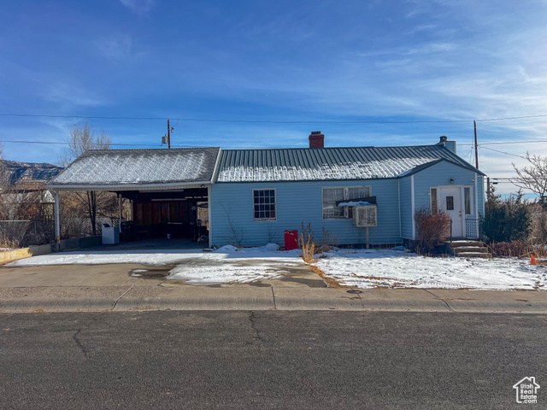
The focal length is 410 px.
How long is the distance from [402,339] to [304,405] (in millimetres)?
2416

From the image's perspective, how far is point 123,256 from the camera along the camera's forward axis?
46.0 ft

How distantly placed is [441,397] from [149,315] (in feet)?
15.6

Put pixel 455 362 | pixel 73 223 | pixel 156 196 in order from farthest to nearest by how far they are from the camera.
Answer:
pixel 156 196, pixel 73 223, pixel 455 362

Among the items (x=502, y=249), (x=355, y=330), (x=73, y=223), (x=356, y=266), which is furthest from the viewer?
(x=73, y=223)

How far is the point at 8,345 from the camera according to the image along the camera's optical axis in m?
5.43

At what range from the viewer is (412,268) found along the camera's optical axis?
453 inches

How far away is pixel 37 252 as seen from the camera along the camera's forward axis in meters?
15.3

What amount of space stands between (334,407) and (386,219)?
14413 mm

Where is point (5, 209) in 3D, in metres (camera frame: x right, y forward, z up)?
(-11.21, 17.28, -0.20)

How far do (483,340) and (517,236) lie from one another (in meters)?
12.1

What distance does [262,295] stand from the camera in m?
7.97

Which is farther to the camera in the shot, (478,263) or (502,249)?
(502,249)

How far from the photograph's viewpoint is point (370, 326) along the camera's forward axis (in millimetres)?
6336

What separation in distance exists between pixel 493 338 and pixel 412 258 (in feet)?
26.7

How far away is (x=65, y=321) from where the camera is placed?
662cm

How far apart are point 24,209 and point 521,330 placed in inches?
718

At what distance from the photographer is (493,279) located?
9.93 m

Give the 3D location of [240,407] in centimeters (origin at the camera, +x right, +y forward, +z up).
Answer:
(-30, 378, -185)

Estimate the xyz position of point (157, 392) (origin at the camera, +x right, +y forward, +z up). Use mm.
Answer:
(-1140, 4066, -1848)

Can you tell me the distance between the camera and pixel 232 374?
4504mm

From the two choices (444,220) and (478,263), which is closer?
(478,263)

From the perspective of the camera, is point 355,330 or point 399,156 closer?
point 355,330
